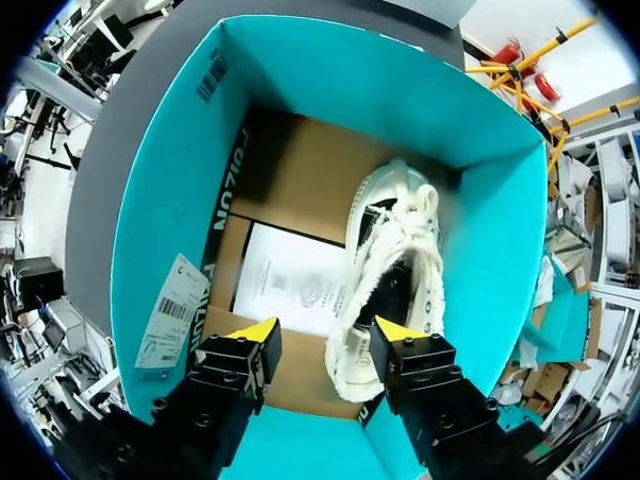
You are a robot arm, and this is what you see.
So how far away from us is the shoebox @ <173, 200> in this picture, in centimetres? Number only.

14.0

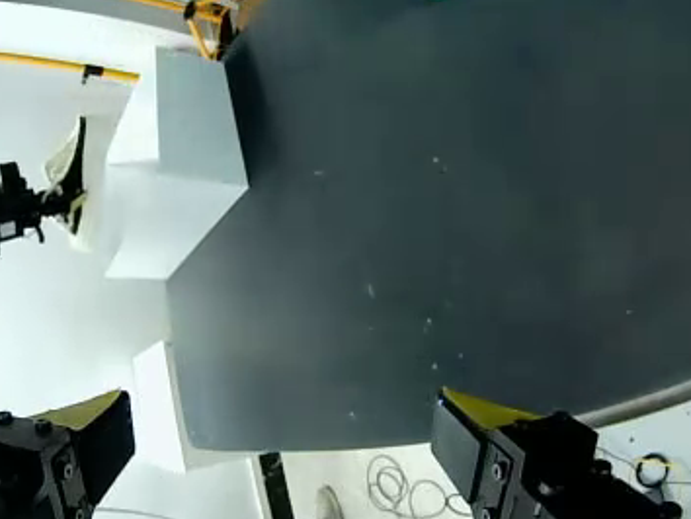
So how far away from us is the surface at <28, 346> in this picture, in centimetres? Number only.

122.9

